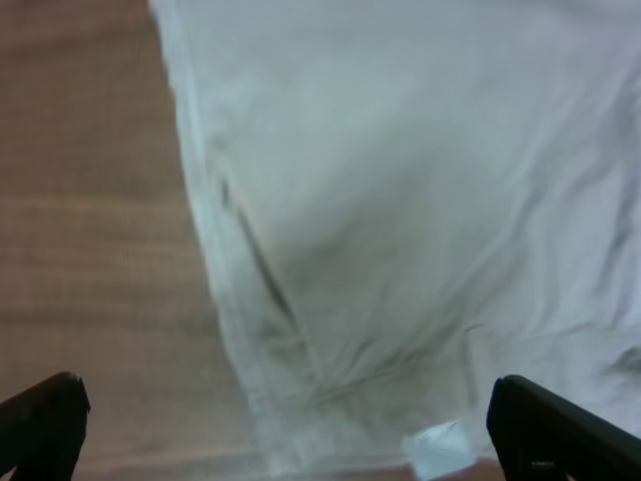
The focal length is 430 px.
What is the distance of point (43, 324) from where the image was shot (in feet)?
0.869

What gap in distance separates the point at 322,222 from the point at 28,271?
7.44 inches

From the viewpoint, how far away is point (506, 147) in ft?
0.838

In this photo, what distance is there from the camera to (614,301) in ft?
0.872

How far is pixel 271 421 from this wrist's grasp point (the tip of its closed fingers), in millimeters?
198

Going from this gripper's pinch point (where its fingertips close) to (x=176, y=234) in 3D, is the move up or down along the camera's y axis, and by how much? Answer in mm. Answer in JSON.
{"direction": "up", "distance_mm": 38}

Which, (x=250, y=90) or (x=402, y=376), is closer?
(x=250, y=90)

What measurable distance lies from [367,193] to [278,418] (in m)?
0.152

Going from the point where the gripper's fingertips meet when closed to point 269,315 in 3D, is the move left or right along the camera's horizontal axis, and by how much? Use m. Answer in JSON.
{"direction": "left", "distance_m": 0.024}

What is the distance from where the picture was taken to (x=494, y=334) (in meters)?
0.268

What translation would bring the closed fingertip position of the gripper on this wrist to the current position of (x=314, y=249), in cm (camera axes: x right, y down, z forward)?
(0.4, -2.9, 16.6)

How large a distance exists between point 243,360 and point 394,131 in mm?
166

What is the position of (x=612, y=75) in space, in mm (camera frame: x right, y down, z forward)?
(162, -92, 251)

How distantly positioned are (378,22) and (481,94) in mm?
71

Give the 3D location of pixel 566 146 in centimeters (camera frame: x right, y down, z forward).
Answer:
(13.9, -5.3, 25.6)

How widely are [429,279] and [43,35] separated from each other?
0.898 feet

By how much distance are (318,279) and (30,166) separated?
0.192m

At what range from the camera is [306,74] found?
0.819 feet

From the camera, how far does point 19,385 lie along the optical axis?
0.270 metres

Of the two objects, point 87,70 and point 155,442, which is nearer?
point 87,70

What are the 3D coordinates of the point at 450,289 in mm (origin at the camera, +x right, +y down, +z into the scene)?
(77, 29, 265)

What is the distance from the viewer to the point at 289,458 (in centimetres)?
27.6

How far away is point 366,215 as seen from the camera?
0.850 ft

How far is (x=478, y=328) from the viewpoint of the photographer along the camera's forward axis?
0.877 ft
